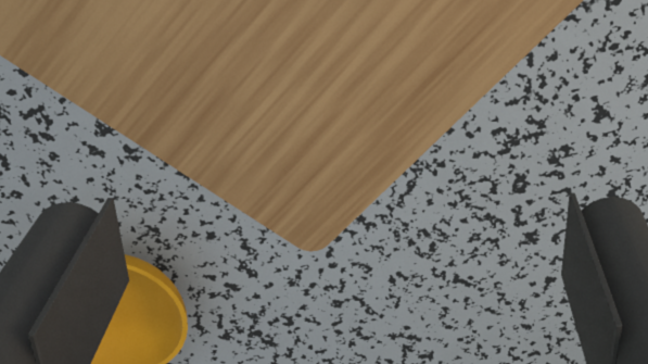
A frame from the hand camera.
[INFO] remaining stroke from the gripper tips to the bowl @ (x=143, y=323): 0.28 m
[INFO] side offset from the jaws to the bowl @ (x=143, y=323): 0.16 m to the left
[INFO] end effector to the surface at (x=418, y=195) axial: 0.29 m
[INFO] distance, fingertips to the surface at (x=248, y=85): 0.31 m
[INFO] Camera frame vertical offset sign from the gripper's centerline for the bowl @ (x=143, y=323): down
